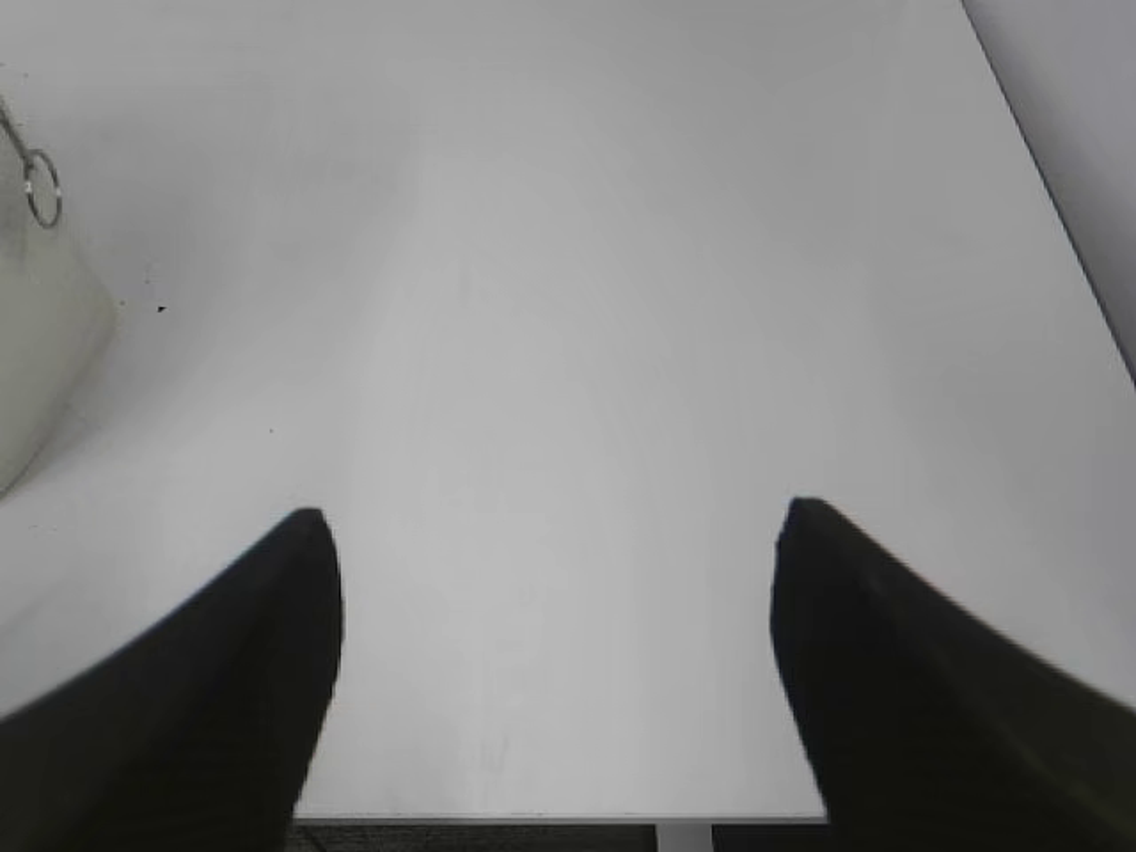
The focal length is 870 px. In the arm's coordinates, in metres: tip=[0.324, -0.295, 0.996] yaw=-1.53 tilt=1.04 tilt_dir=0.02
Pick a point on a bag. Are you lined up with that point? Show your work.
Bag: at (57, 315)
Where the gripper would land if lowered vertically: (534, 839)
Offset right in the image ≈ -0.194 m
Offset up in the image ≈ 0.188 m
Image right, in the arm's axes = (cos(yaw), sin(yaw)) = (cos(-1.53), sin(-1.53)) = (0.041, -0.999)
Image up, in the arm's axes = (-sin(yaw), cos(yaw)) = (0.999, 0.041)
Move = offset right × image right + offset up × image up = -0.194 × (0.041, -0.999) + 0.188 × (0.999, 0.041) = (0.180, 0.202) m
Goal = tip + move = (0.324, -0.295) + (0.180, 0.202) = (0.504, -0.093) m
Distance to move = √(0.180² + 0.202²) = 0.271 m
Lined up (within 0.02 m)? 0.271 ≥ 0.02, so no
